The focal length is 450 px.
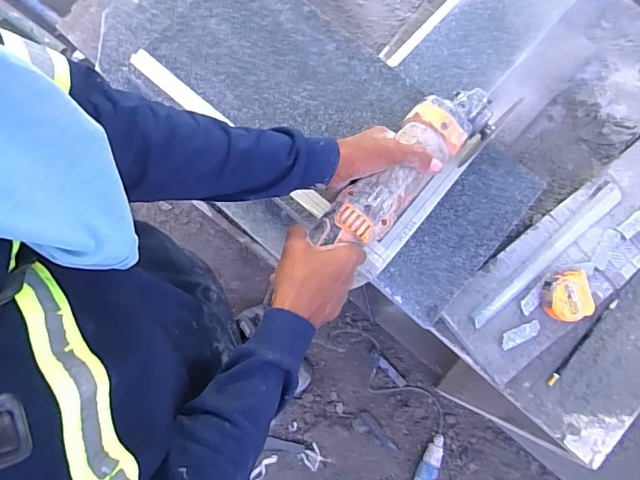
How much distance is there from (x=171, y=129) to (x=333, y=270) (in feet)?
0.660

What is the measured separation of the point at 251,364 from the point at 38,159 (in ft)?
0.747

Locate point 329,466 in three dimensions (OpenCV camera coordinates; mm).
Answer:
(26, 630, 1245)

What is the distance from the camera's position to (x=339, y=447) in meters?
1.257

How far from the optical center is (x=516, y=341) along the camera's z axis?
56.7cm

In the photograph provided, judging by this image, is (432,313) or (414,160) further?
(432,313)

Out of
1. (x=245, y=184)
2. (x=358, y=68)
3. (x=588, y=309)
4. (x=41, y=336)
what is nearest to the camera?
(x=41, y=336)

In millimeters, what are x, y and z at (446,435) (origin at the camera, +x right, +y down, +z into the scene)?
(350, 541, 1245)

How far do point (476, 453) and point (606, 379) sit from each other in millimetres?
779

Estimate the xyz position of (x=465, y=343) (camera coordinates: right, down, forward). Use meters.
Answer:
(0.188, 0.135, 0.583)

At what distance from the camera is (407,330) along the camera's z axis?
50.77 inches

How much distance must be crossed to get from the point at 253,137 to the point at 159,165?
9.3cm

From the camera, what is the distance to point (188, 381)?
40.0 cm

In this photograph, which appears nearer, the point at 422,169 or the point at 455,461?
the point at 422,169

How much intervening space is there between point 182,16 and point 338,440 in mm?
1107

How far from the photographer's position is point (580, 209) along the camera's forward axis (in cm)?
60.1

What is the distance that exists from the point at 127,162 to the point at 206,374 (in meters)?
0.207

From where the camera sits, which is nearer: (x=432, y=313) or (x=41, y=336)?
(x=41, y=336)

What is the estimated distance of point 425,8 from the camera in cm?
67.7

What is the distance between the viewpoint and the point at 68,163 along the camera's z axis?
0.270 m

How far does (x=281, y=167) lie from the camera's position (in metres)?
0.450

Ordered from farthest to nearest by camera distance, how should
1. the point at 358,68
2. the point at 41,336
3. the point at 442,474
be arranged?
the point at 442,474, the point at 358,68, the point at 41,336

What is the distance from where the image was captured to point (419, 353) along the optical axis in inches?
50.42
